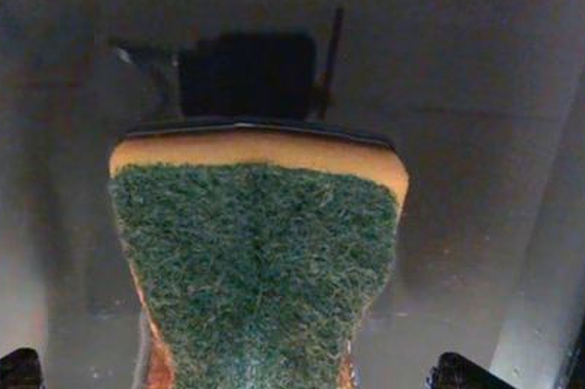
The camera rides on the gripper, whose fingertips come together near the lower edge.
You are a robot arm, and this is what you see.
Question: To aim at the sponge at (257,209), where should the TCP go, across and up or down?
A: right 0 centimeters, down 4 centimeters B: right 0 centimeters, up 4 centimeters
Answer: B

